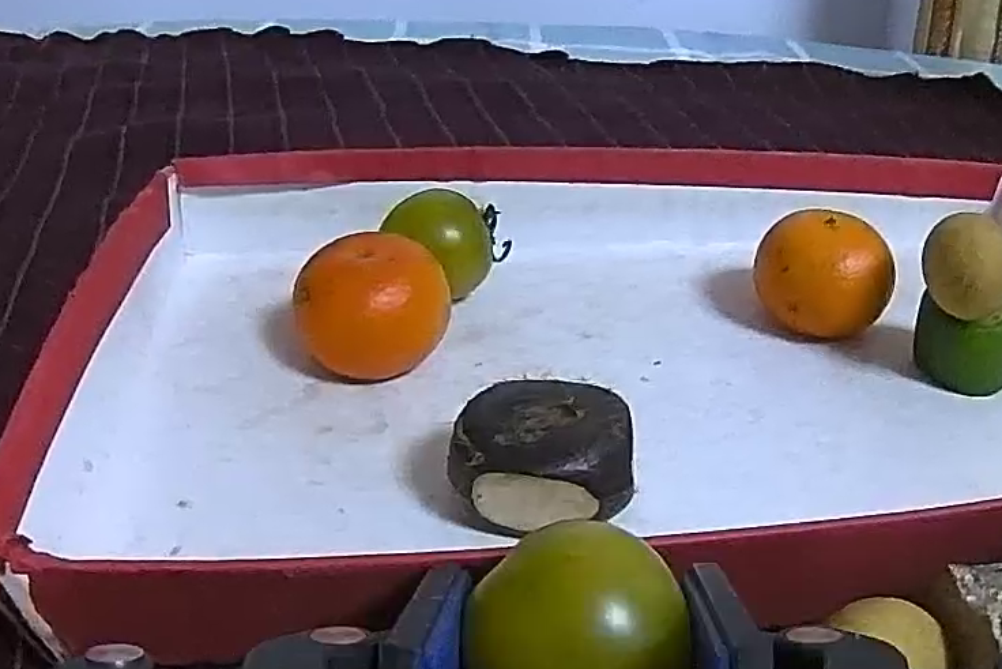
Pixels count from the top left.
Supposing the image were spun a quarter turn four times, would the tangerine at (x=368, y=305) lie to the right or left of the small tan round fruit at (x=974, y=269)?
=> Left.
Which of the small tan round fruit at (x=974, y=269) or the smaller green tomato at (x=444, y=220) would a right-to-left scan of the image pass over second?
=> The smaller green tomato.
